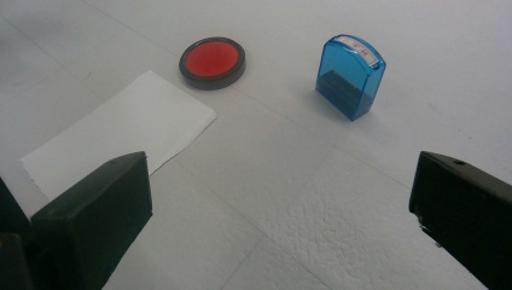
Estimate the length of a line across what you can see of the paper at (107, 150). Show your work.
True size ≈ 14.7 cm
Endpoints: (46, 194), (187, 95)
Size in the image = √((187 − 46)² + (194 − 95)²) = 172 px
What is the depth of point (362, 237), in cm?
17.6
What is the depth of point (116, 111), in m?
0.259
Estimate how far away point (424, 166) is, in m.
0.085
